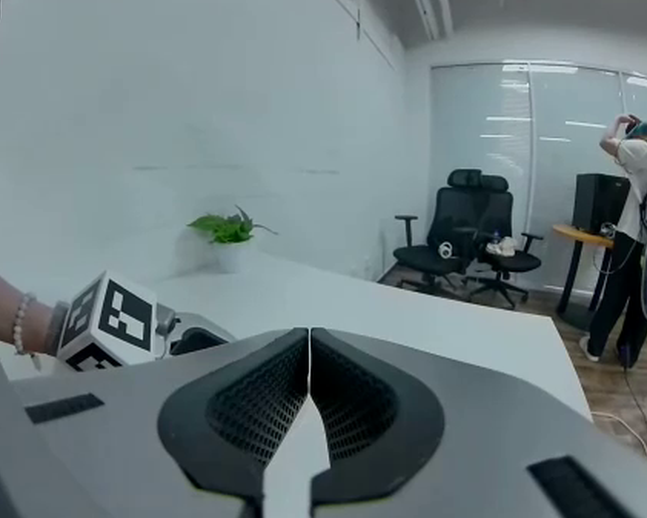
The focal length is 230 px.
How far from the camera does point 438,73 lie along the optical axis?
6.187 feet

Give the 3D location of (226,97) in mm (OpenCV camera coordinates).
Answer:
(-320, -512, 600)

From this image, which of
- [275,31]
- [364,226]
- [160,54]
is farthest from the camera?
[364,226]

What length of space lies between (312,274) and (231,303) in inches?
10.57

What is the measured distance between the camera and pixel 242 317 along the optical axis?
1.617 ft

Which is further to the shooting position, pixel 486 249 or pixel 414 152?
pixel 414 152

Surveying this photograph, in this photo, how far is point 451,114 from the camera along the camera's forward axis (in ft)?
6.589

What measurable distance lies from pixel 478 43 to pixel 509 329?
2926mm

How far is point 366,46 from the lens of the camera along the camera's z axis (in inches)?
48.11

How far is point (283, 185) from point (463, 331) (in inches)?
31.86

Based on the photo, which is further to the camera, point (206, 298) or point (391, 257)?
point (391, 257)

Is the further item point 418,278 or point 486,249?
point 418,278

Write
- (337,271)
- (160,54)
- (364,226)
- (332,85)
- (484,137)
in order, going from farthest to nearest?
(484,137), (364,226), (337,271), (332,85), (160,54)

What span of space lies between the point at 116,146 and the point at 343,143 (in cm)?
113.6

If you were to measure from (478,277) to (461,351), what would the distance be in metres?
2.139

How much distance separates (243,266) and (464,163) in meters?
2.481

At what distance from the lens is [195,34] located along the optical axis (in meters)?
0.433

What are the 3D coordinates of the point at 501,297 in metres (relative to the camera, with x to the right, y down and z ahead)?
(1.705, 0.435, 1.966)

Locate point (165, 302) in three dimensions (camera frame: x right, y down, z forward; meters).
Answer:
(-0.380, 0.118, 0.508)

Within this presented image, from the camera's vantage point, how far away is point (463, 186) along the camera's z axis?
1.831 m

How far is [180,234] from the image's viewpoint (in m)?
0.618

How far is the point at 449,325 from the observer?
18.25 inches

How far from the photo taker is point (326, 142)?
1.105 metres
